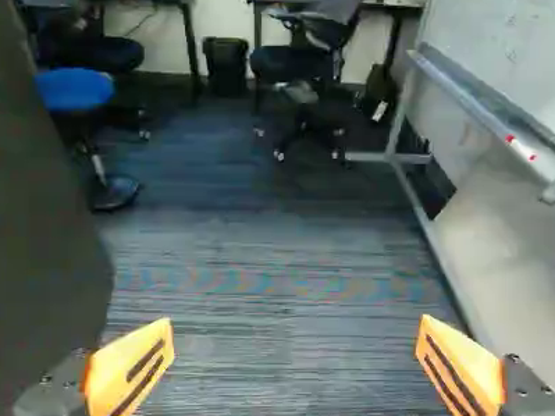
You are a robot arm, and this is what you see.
**Please tell me the depth of the surface at <171, 240> as seen from the camera. Answer in m. Answer in a sentence.**
The range from the camera to the surface at <171, 240> is 1.52 m.

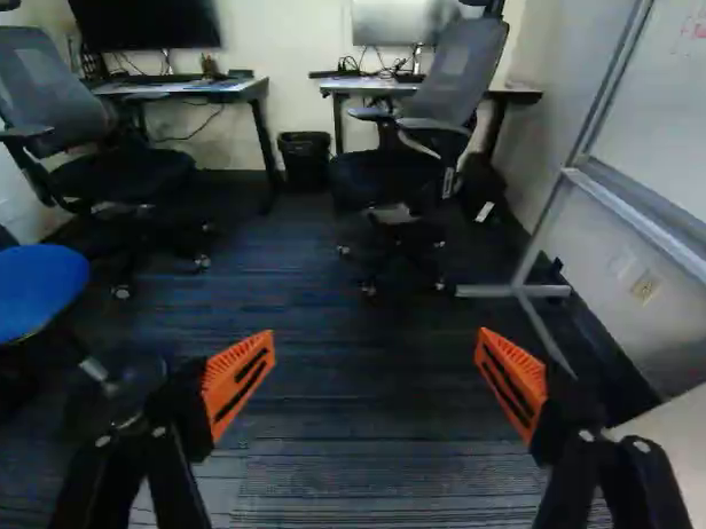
**Please tell me the depth of the bin @ <304, 160> as seen from the camera. Answer in m. Answer in a sentence.**
The range from the camera to the bin @ <304, 160> is 2.07 m.

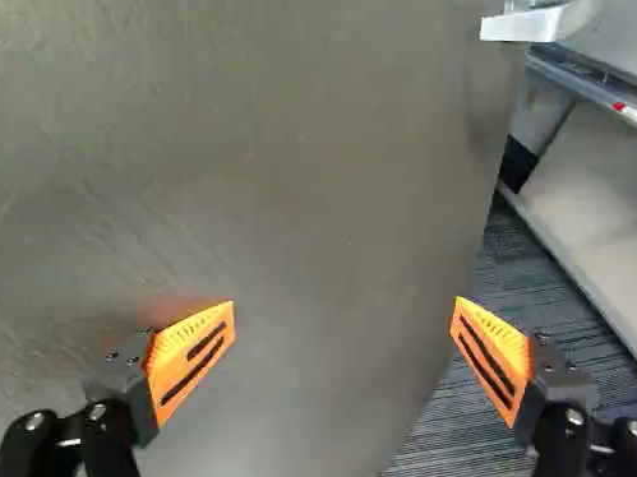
**Please tell me the depth of the metal rail @ <627, 103> as seen from the camera. Answer in m. Answer in a sentence.**
The range from the camera to the metal rail @ <627, 103> is 0.67 m.

